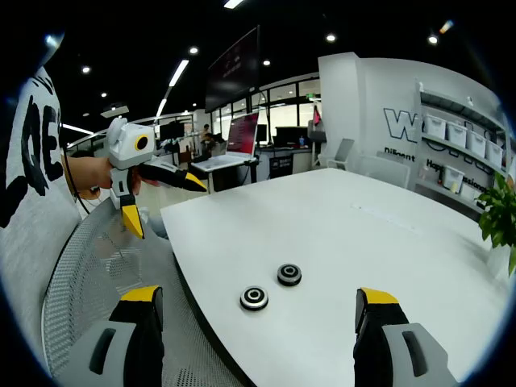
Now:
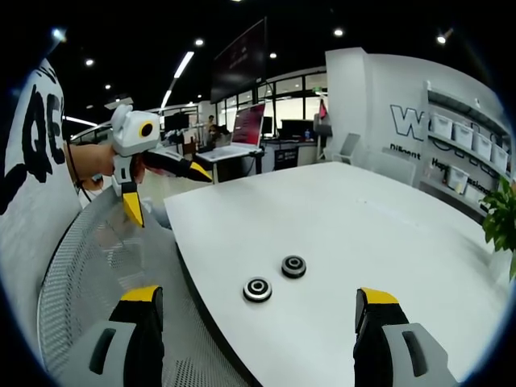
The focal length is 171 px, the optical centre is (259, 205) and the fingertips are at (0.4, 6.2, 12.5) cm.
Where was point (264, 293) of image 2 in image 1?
[261, 301]
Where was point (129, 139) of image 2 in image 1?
[125, 153]
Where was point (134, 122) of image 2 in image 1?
[129, 135]
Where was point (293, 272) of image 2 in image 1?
[288, 280]
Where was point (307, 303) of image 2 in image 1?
[304, 310]
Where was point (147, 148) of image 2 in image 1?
[143, 161]
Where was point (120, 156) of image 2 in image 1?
[117, 169]
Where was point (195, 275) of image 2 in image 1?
[193, 285]
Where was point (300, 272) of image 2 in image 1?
[295, 280]
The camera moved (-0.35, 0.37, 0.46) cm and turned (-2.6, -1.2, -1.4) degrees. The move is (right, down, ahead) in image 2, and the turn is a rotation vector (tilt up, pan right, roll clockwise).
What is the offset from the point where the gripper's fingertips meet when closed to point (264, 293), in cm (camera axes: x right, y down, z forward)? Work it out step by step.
Same point in image 1: (261, 301)
Lens distortion: too large to triangulate
Depth by eye ≈ 22.5 cm
Right of the camera ≈ 0.8 cm
Down from the camera ≈ 12.8 cm
From the fingertips = (right, down, depth) - fingertips = (0.8, 12.8, 22.5) - (0.4, 6.2, 12.5) = (0.4, 6.6, 10.0) cm
Is that point where the fingertips would close? no
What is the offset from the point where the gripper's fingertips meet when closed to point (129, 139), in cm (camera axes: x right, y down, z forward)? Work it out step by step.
Same point in image 1: (125, 153)
Lens distortion: too large to triangulate
Depth by eye ≈ 18.2 cm
Right of the camera ≈ -18.9 cm
Down from the camera ≈ -9.5 cm
From the fingertips = (right, down, depth) - fingertips = (-18.9, -9.5, 18.2) - (0.4, 6.2, 12.5) = (-19.3, -15.7, 5.7) cm
Is that point where the fingertips would close? no
